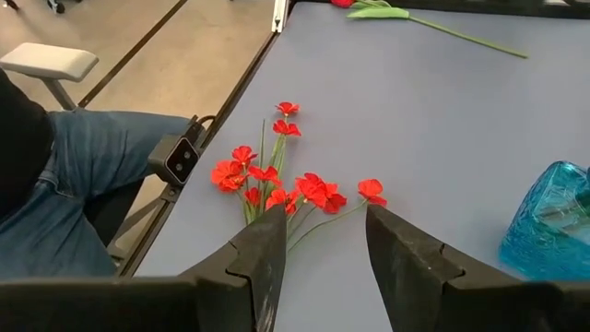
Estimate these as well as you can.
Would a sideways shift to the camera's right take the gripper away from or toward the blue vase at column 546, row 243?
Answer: toward
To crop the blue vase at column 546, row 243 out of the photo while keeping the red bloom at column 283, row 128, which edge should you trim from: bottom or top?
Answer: bottom
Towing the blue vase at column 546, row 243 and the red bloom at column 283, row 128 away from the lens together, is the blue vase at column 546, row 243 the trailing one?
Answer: yes
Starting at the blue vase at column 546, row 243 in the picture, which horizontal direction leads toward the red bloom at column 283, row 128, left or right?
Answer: left
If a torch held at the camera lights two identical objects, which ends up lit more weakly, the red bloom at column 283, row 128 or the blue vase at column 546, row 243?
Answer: the red bloom
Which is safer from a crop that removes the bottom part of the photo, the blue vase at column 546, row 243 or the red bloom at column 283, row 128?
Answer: the red bloom
